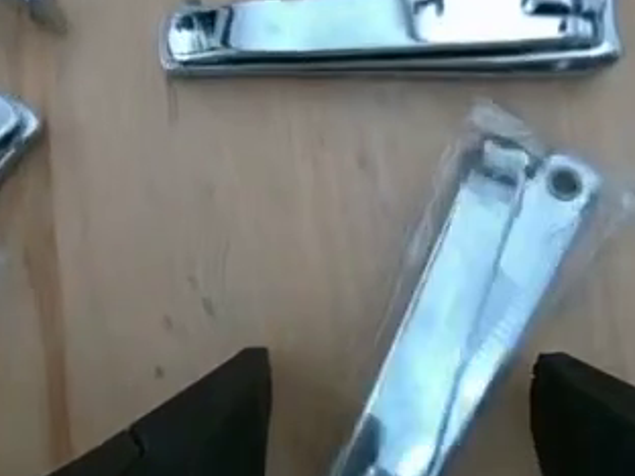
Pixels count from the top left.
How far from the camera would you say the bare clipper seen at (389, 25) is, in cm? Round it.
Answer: 11 cm
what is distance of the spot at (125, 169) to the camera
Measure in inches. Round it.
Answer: 4 in
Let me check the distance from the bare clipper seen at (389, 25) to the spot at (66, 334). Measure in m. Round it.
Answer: 0.07 m
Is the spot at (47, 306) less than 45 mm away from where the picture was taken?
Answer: no
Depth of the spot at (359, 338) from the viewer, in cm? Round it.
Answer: 11 cm
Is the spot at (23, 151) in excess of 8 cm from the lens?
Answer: yes
